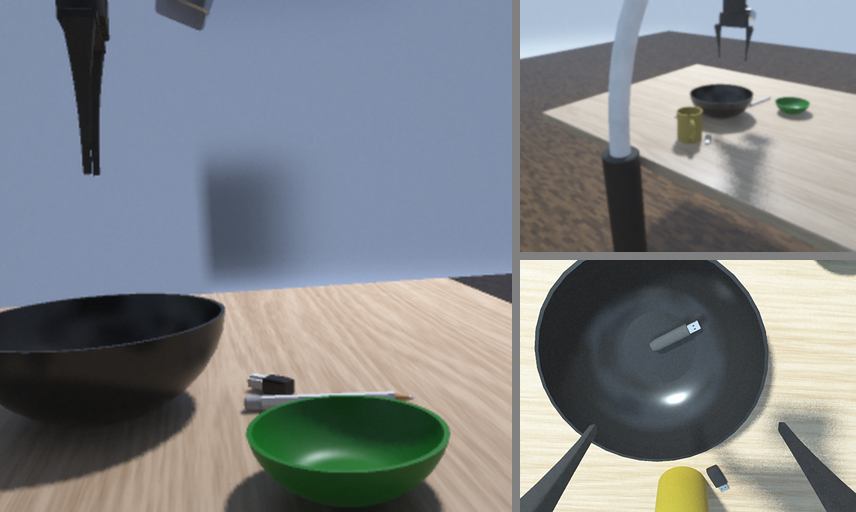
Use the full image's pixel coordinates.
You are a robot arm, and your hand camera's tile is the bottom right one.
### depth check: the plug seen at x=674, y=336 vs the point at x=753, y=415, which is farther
The point at x=753, y=415.

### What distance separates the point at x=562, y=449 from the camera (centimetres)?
Approx. 33.5 centimetres.

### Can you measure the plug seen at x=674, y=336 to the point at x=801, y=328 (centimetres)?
Approx. 13.6 centimetres.

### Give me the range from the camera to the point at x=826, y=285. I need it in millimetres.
Approx. 261 millimetres.

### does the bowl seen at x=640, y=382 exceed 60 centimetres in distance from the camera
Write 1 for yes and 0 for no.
0

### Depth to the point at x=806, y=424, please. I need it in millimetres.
Approx. 325 millimetres.

